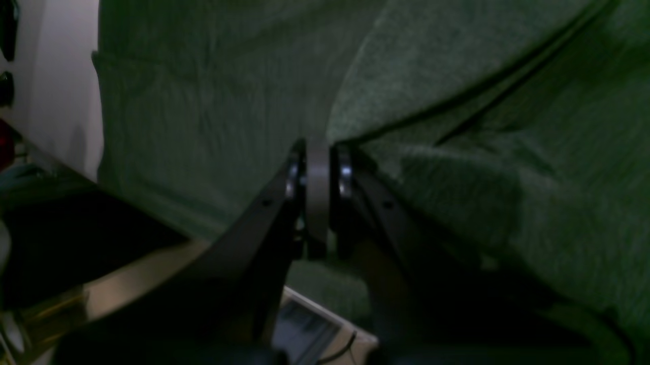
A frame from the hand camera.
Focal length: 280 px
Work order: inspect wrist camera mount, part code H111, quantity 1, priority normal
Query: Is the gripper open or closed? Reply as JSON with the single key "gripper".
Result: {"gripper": "closed"}
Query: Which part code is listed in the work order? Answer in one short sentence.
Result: The part code listed is H111.
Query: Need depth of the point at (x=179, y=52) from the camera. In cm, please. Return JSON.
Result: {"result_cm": 25.7}
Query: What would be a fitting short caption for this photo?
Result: Gripper over crumpled dark-green cloth
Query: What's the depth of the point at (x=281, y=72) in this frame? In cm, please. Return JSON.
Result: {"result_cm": 20.8}
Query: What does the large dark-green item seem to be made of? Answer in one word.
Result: Fabric
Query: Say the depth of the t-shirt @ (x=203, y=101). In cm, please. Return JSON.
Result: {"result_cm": 25.5}
